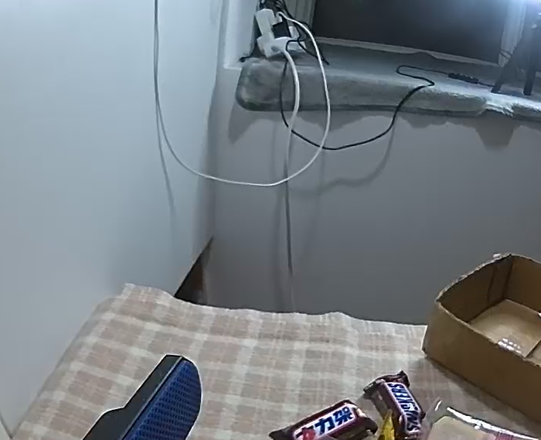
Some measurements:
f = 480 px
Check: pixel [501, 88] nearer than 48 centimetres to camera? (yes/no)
No
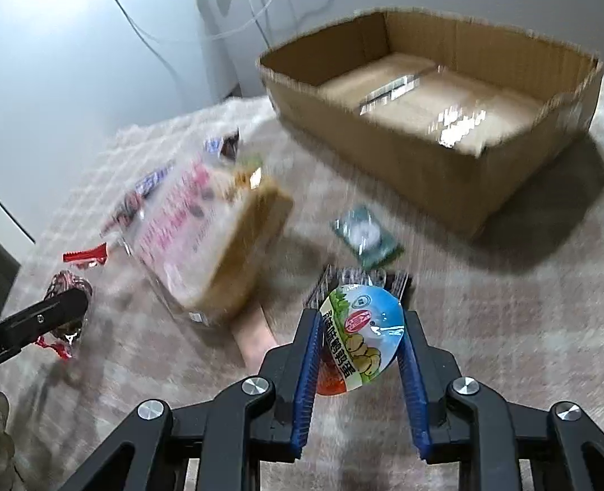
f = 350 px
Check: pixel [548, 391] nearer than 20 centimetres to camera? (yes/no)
Yes
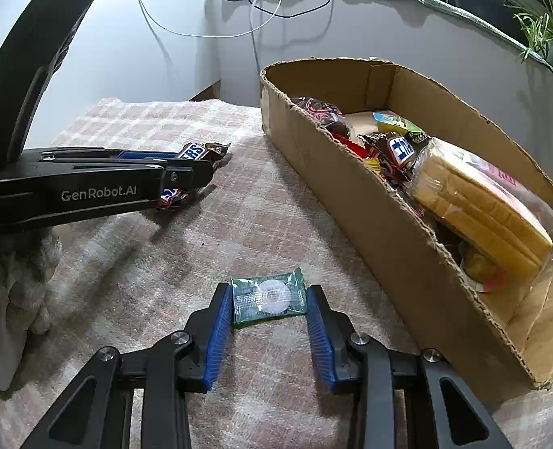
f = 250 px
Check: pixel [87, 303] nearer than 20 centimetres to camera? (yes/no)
Yes
